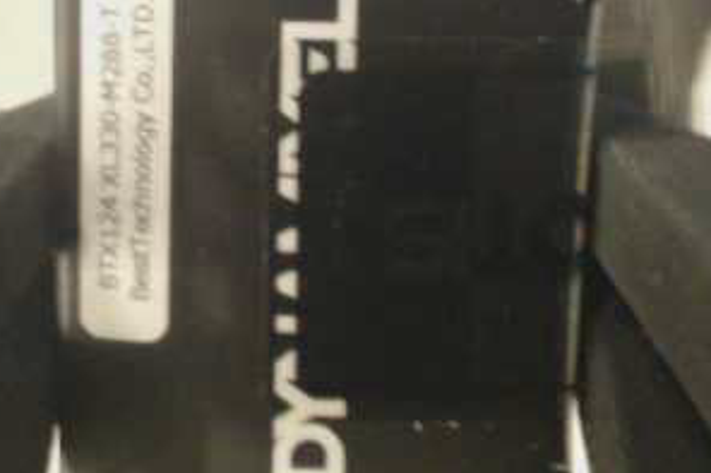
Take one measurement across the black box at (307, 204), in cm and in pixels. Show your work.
True size ≈ 4.4 cm
Opposite edges: (70, 200), (579, 210)
Apparent size = √((579 − 70)² + (210 − 200)²) = 509 px
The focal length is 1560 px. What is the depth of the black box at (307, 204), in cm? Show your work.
Depth = focal length × true size ÷ apparent size = 1560 × 4.4 ÷ 509 = 13.5 cm
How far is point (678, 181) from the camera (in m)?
0.12
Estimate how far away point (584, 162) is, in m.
0.13
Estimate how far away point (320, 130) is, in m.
0.13
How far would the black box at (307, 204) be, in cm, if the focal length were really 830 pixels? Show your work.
Depth = focal length × true size ÷ apparent size = 830 × 4.4 ÷ 509 = 7.2 cm
